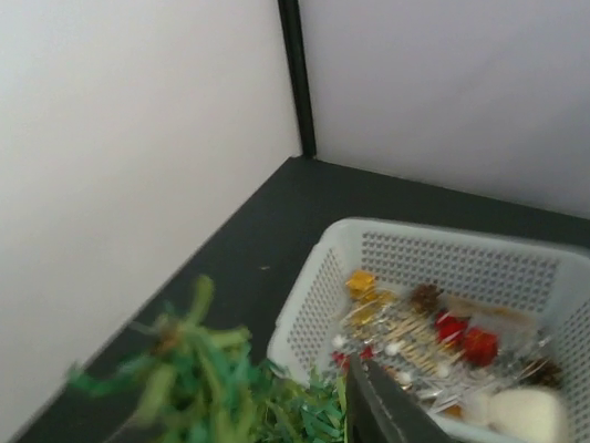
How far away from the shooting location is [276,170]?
0.95 meters

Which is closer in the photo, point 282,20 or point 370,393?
point 370,393

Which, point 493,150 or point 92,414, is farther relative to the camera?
point 493,150

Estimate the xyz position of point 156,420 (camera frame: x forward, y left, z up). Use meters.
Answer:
(0.063, 0.021, -0.030)

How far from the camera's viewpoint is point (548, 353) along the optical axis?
544 mm

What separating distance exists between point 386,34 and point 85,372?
738 mm

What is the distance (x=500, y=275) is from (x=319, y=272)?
242mm

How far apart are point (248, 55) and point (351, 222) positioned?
36.6cm

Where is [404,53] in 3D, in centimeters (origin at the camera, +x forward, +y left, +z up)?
(77.4, -19.2, 29.4)

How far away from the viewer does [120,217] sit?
62.6 centimetres

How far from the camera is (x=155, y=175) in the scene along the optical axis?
663 mm

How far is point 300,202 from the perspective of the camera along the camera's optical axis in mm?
857

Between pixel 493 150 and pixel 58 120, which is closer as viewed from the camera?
pixel 58 120

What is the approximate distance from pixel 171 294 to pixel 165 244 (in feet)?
0.28

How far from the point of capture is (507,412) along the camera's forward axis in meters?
0.47

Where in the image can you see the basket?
(456, 234)

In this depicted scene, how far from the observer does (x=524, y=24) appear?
0.65 metres

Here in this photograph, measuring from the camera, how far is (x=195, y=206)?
2.487 ft
